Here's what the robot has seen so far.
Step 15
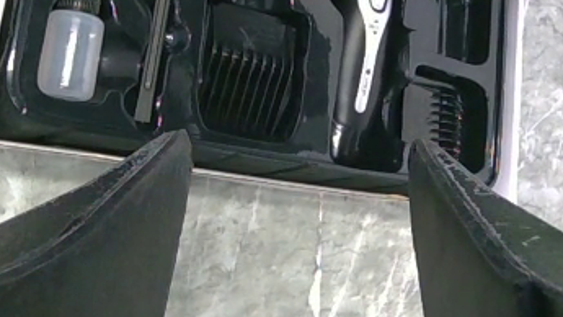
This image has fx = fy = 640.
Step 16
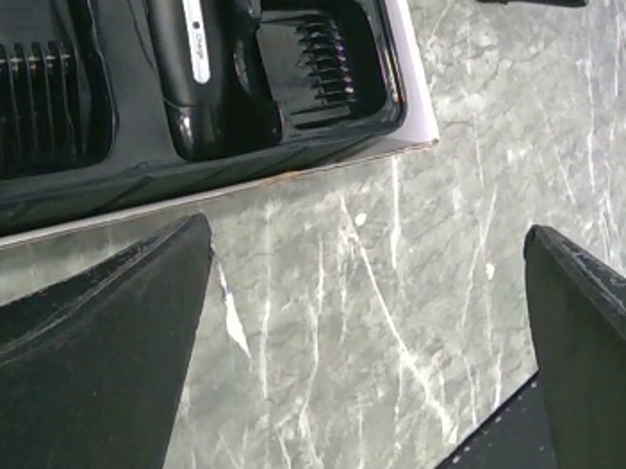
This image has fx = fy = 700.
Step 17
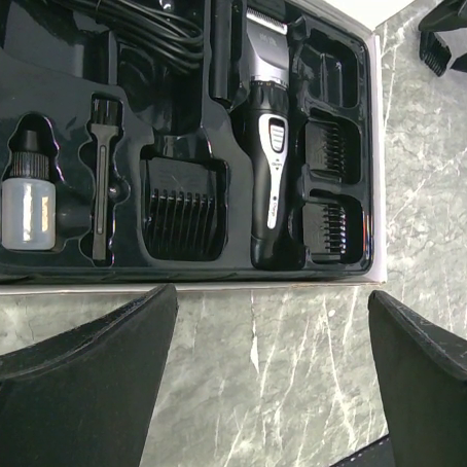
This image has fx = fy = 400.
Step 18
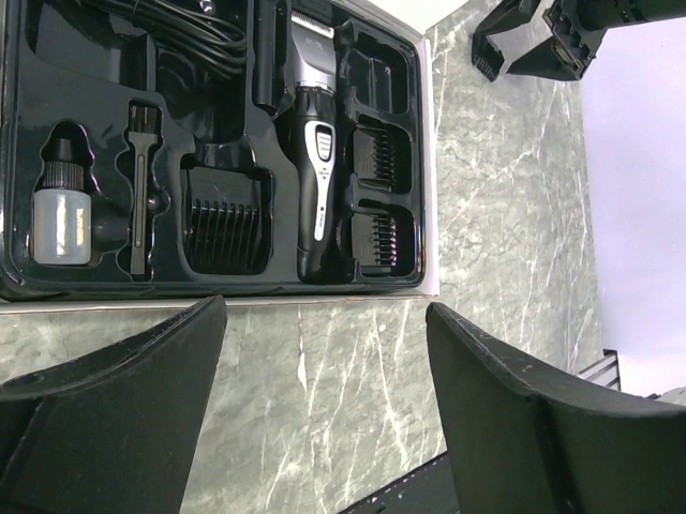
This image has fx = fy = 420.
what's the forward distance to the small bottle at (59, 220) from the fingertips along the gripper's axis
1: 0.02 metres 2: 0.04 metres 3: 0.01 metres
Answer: 2
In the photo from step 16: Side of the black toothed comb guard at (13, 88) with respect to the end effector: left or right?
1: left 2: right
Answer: 1
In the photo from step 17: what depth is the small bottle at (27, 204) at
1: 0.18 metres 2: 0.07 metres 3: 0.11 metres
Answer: 1
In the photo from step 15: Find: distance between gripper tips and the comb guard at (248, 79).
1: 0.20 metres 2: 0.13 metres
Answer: 2
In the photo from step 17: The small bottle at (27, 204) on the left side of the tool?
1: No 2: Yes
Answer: 2
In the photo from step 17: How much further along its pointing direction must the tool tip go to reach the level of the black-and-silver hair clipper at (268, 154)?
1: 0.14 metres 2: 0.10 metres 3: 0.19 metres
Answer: 1
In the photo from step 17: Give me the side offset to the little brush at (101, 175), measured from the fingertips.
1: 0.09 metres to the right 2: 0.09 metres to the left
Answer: 2
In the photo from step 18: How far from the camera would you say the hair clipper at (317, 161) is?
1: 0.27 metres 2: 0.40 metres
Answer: 1
